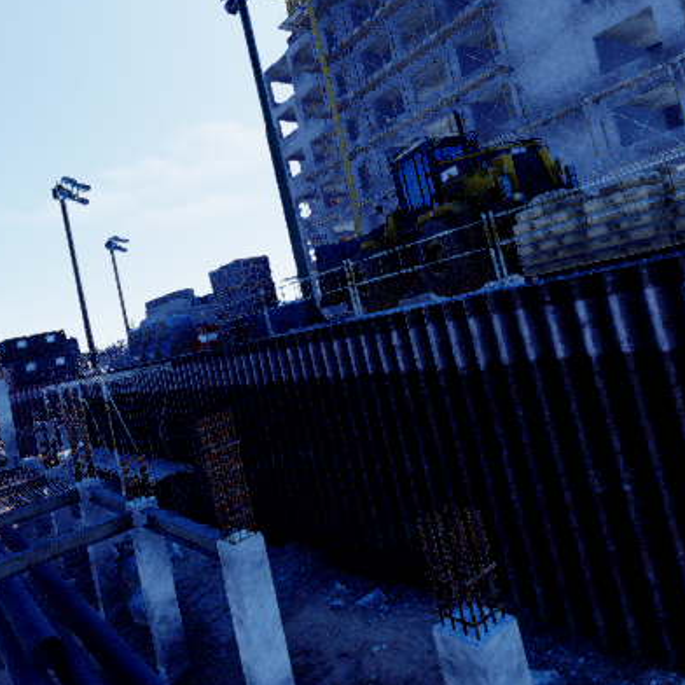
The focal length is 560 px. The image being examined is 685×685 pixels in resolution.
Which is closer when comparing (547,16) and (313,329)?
(313,329)

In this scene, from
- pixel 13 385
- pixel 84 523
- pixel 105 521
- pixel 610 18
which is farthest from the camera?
pixel 13 385

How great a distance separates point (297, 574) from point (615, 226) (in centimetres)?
1172

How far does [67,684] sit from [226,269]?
11.8 m

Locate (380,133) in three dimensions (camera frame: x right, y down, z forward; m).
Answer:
(2.70, -16.13, 41.83)

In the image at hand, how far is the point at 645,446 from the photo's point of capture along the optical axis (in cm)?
891

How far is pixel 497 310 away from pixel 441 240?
11.8ft

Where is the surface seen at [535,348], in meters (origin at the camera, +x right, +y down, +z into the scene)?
(3.15, 0.03, 9.80)

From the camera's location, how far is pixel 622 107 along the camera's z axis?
32128mm

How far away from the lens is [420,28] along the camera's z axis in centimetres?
4157

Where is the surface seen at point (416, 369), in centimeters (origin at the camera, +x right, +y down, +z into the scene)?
(147, 49, 1203)

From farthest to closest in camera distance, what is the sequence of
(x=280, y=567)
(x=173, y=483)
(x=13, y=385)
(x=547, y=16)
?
1. (x=13, y=385)
2. (x=547, y=16)
3. (x=173, y=483)
4. (x=280, y=567)

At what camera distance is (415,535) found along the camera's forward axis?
42.8 feet

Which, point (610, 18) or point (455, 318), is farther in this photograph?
point (610, 18)

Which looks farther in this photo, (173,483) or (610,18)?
(610,18)

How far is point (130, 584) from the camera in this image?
17.4m

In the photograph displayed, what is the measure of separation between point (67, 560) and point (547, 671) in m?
18.4

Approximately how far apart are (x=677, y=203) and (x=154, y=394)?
778 inches

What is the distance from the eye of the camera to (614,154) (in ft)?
101

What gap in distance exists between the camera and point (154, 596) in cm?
1371

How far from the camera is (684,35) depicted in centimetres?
2721

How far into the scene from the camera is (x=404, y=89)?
3919 centimetres

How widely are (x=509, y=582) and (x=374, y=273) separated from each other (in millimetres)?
8557
